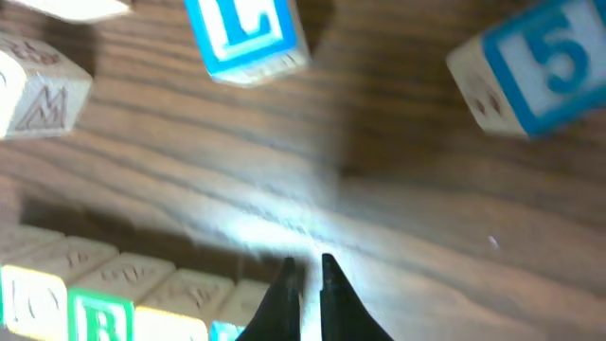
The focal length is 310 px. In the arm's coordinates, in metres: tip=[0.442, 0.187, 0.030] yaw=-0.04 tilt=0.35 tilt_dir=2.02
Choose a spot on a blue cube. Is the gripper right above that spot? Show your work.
Blue cube: pixel (528, 67)
Spot straight below the gripper: (314, 240)
Offset right in the picture ~ 0.061 m
Offset up in the picture ~ 0.063 m
Picture right, in the arm's axes = (cos(yaw), sin(yaw)) = (cos(-0.04), sin(-0.04)) = (0.999, -0.040)
Picture up, in the arm's axes = (-sin(yaw), cos(yaw)) = (0.040, 0.999)
Move = offset right * picture right + offset up * picture up = 0.061 * (0.999, -0.040) + 0.063 * (0.040, 0.999) = (0.063, 0.060) m
Target = tip + move = (0.442, 0.187) + (0.063, 0.060) = (0.505, 0.247) m
Length of the move = sqrt(0.063**2 + 0.060**2) = 0.087 m
Lined up (within 0.02 m)? 0.087 >= 0.02, so no
